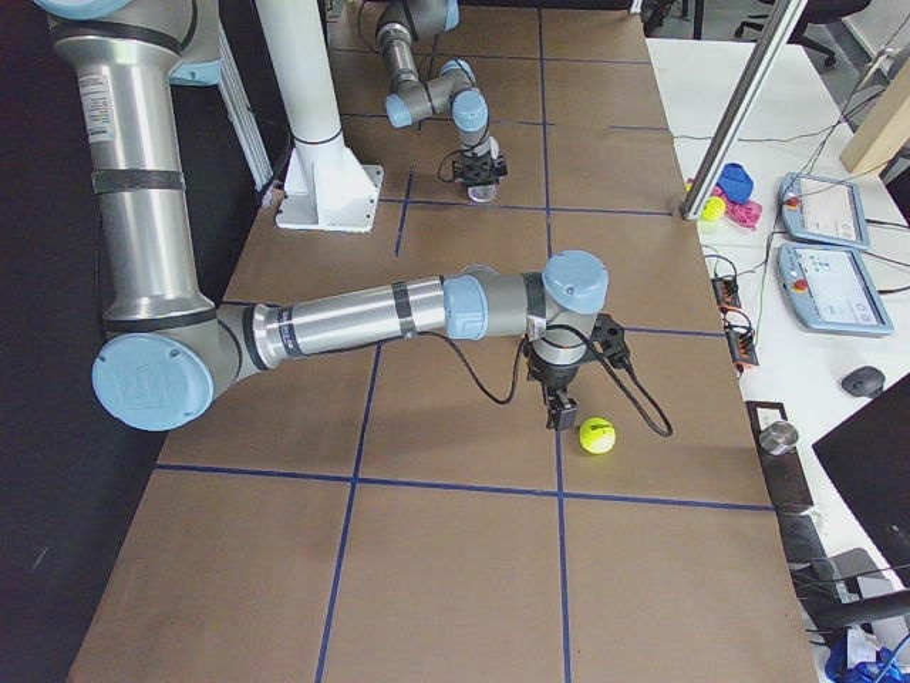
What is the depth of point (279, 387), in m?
1.14
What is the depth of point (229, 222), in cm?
148.9
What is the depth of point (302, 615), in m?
0.89
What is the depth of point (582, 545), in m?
0.95
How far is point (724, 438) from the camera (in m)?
1.07
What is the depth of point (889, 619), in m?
0.94
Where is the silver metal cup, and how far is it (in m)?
(779, 437), 1.082 m
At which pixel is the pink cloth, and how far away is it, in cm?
(750, 212), 158.0 cm
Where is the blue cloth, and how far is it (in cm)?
(735, 182), 164.7 cm
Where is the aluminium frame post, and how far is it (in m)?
(734, 127), 1.202 m
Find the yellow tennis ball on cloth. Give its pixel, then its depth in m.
(714, 208), 1.551 m
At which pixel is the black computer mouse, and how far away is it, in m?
(866, 382), 1.228 m
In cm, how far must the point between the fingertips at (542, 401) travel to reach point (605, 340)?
17.7
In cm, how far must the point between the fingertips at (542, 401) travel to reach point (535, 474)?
22.9
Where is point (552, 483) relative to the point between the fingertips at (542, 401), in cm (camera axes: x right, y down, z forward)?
4.5, 17.7, 15.2
